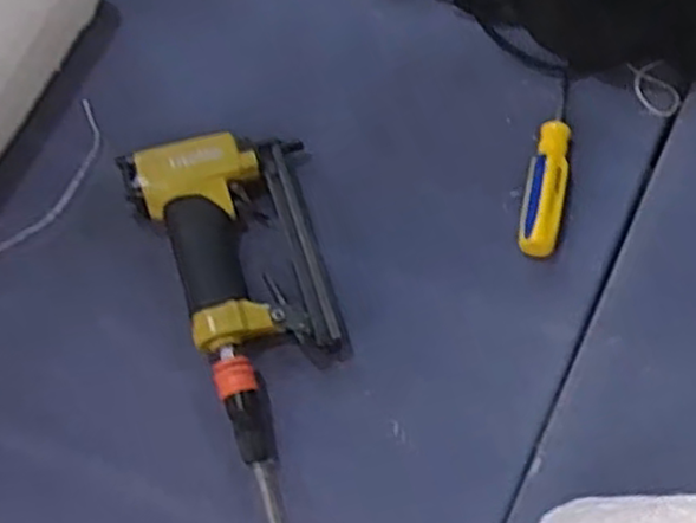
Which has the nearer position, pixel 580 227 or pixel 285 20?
pixel 580 227

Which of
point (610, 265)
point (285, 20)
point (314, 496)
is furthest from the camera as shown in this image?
point (285, 20)

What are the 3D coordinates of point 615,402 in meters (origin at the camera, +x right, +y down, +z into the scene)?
(0.198, 0.105, 0.640)

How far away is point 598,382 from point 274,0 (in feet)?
1.496

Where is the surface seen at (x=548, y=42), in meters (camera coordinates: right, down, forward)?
(0.178, -0.194, 0.765)

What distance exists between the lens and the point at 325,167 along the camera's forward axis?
74.2 centimetres

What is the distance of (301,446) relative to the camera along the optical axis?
63.3 centimetres

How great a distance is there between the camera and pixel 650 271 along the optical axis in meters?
0.678

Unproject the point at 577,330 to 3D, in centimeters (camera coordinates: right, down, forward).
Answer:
(17.7, 5.4, 66.7)

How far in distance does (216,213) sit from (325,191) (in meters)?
0.094

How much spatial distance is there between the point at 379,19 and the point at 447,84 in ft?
0.308

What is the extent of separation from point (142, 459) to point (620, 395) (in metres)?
0.358

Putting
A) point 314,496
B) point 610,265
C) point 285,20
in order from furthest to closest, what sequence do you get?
point 285,20 > point 610,265 > point 314,496

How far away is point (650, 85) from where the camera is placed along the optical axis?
74.5 cm

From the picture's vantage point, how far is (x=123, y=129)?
30.68 inches

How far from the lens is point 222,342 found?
648 millimetres

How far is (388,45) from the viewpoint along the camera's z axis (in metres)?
0.793

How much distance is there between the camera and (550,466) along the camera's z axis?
0.614m

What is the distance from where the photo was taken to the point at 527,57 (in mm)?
765

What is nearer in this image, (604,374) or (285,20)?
(604,374)

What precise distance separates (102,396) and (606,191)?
1.412 feet

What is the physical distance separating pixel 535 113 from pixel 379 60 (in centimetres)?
15.0
